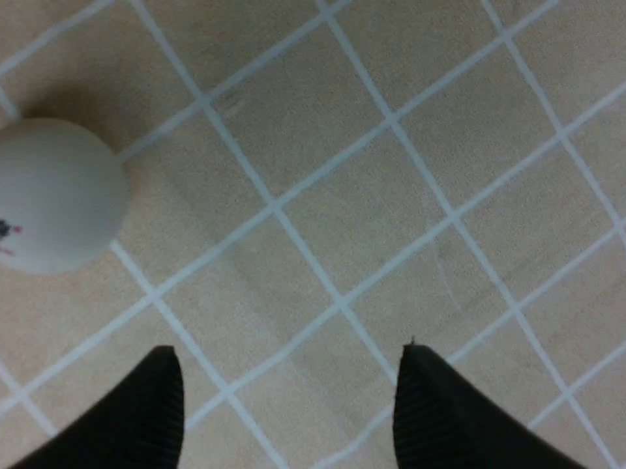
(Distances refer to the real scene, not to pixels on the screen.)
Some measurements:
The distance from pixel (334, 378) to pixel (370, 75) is 97 mm.
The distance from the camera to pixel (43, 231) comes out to 134 mm.
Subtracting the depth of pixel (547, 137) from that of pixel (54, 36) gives -39 mm.
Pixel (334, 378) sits 190 mm from the camera.
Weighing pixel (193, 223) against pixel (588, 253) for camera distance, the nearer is pixel (193, 223).
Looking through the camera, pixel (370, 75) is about 187 mm away.
